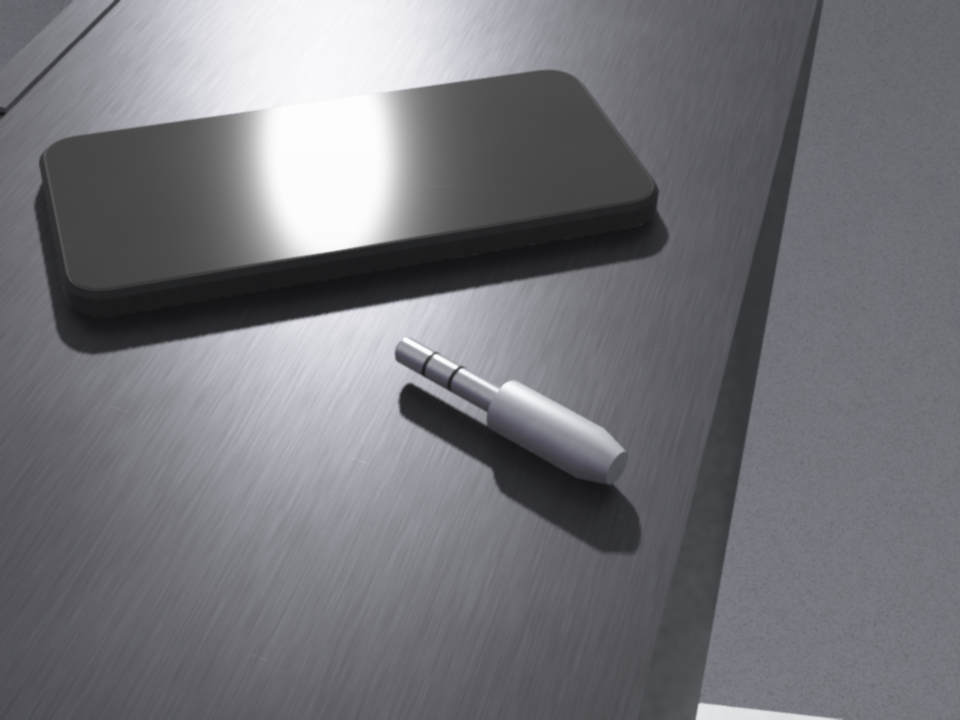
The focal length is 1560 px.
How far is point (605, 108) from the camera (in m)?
0.45
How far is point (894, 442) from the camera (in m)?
2.40
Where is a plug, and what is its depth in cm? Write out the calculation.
Pixel: (524, 416)
Opposite edges: (497, 431), (523, 385)
Span in the image = sqrt((523 - 497)^2 + (431 - 385)^2) = 53 px
Real span ≈ 1.1 cm
Distance = focal length * real span / span in the image = 1560 * 1.1 / 53 = 32.4 cm
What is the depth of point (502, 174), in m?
0.41
